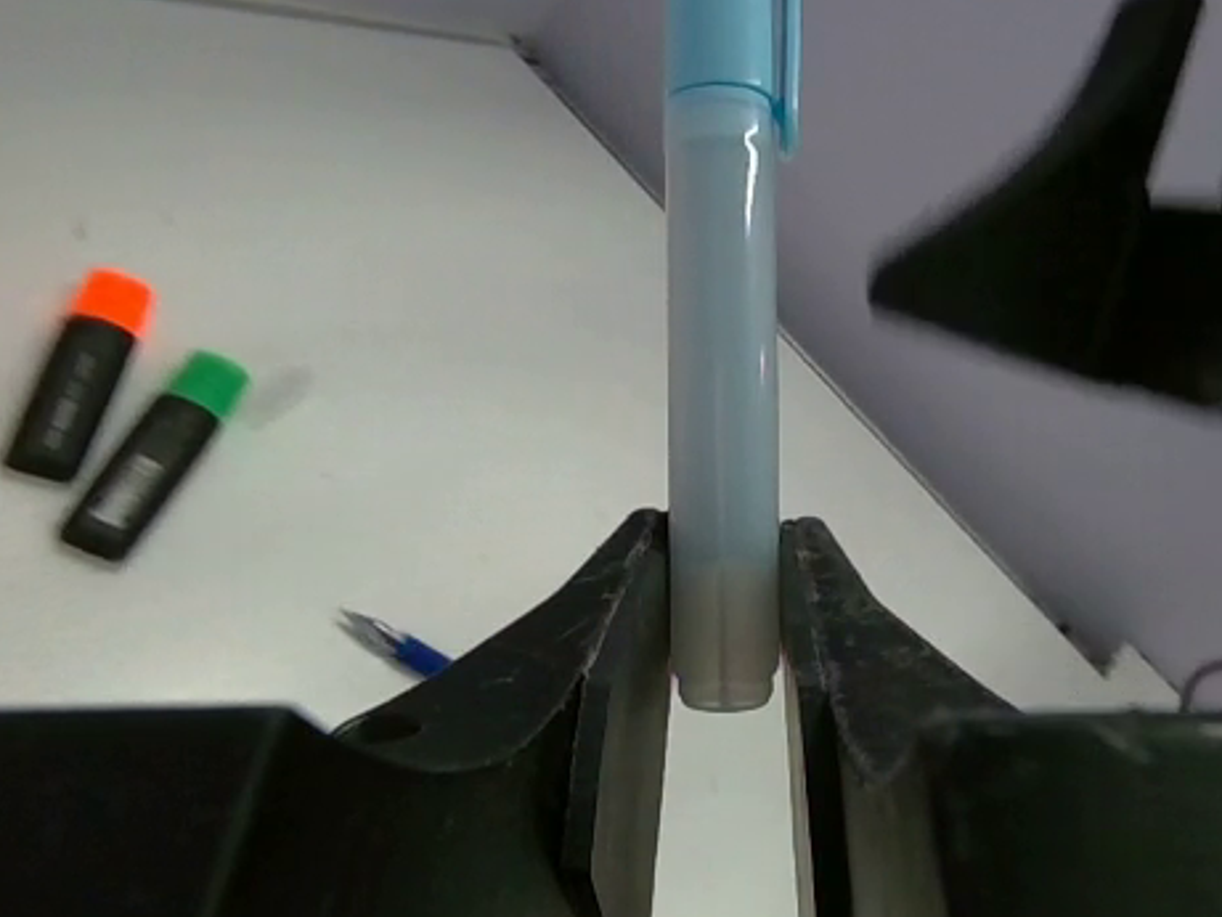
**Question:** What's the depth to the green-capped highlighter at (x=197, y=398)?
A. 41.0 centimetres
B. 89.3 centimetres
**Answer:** A.

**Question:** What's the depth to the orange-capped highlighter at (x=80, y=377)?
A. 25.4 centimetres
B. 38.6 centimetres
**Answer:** B.

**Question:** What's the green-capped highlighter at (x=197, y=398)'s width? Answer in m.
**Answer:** 0.025 metres

